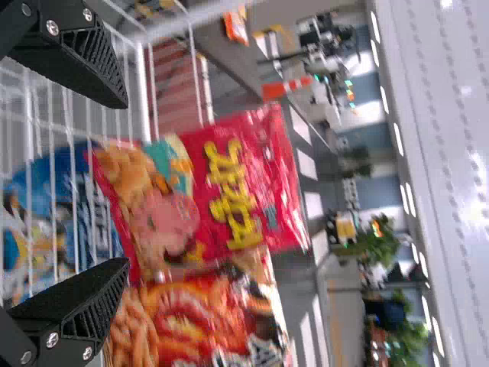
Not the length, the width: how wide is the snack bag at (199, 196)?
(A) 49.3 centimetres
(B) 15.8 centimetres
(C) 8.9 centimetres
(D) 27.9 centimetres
B
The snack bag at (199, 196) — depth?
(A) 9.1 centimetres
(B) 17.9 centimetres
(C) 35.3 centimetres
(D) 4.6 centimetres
C
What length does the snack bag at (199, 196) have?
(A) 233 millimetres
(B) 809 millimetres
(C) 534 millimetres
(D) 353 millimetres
A
